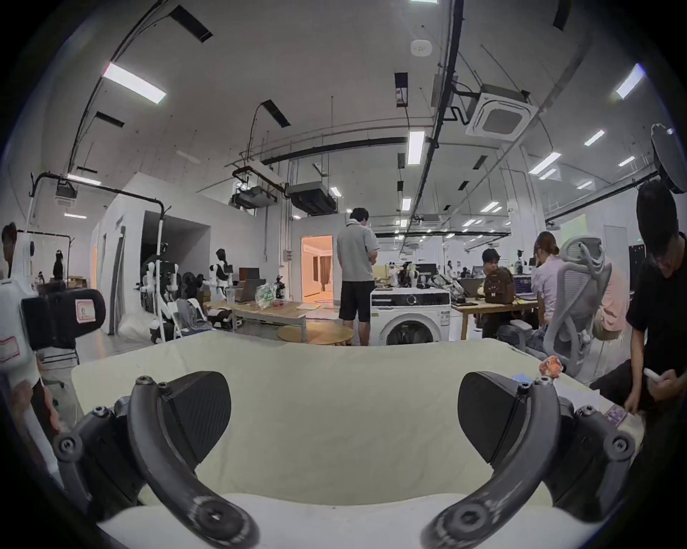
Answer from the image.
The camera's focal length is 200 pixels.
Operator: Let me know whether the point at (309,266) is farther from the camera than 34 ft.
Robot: no
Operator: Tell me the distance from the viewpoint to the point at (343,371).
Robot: 2.6 ft
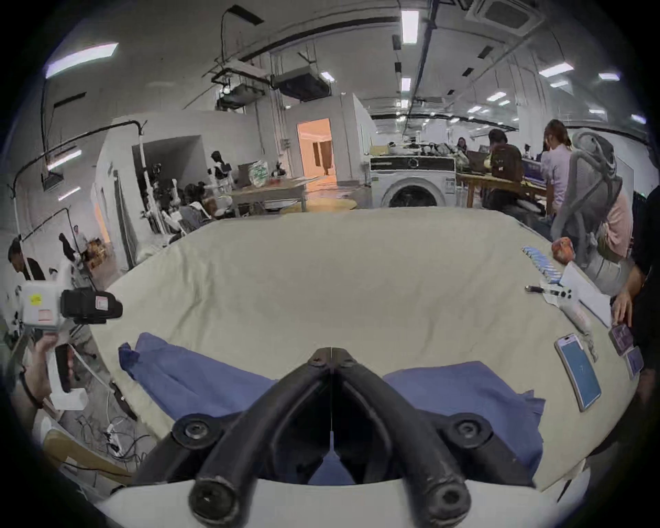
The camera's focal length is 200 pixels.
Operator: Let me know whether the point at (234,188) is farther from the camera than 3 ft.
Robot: yes
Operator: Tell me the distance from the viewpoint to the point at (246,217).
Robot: 4.0 ft
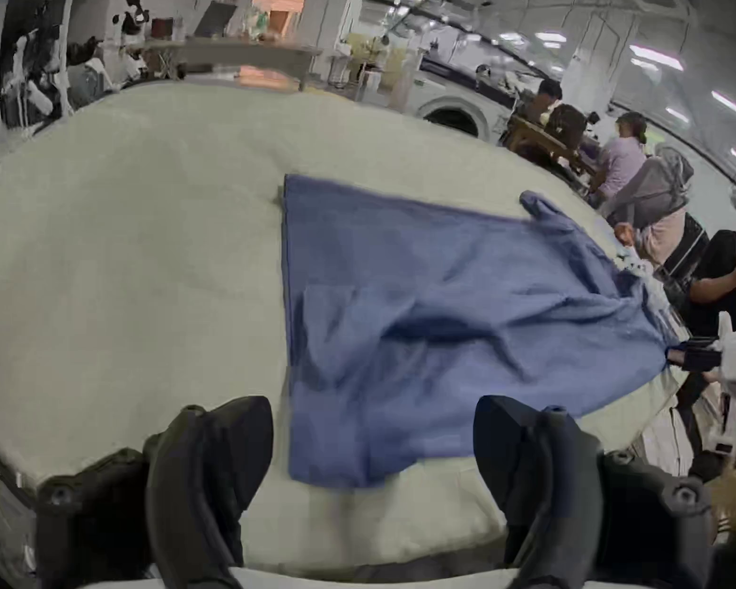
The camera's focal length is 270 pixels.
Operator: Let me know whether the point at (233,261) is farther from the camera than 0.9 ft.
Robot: no
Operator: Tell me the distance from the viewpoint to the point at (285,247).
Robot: 0.7 ft
